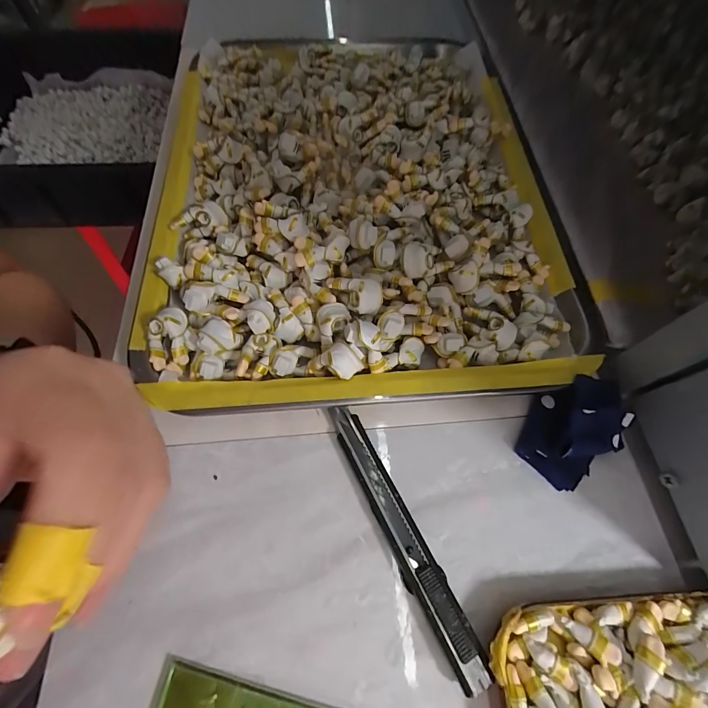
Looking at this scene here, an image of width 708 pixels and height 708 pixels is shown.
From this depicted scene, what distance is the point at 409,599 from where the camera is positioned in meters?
0.16

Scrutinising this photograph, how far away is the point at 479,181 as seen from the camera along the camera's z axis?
244 mm

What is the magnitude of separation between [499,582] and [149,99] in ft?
3.13

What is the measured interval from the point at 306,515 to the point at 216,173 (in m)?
0.24

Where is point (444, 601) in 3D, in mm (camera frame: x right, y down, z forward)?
(39, 107, 151)

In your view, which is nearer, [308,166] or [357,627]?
[357,627]

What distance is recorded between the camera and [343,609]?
0.16 metres

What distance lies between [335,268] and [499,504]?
15.5 cm

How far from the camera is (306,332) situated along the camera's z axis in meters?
0.20

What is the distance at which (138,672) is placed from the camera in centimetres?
14.6

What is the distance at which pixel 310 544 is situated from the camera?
0.17 metres

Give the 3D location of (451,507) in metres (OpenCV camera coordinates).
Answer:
(0.049, 0.077, 0.177)

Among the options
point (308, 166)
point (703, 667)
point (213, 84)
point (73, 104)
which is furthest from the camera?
point (73, 104)

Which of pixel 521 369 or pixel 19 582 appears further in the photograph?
pixel 521 369

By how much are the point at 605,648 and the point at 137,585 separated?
0.657ft

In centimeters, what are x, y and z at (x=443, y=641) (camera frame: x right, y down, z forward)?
(3.8, 12.0, 14.7)

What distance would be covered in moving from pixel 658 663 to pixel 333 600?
12.9 cm

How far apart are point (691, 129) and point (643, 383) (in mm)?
220

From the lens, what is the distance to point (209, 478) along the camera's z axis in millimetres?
180

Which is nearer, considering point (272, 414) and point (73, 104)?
point (272, 414)

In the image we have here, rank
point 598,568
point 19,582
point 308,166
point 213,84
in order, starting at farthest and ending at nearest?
point 213,84 → point 308,166 → point 598,568 → point 19,582

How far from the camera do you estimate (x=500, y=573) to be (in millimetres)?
165

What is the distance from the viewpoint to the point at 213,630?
0.15 m
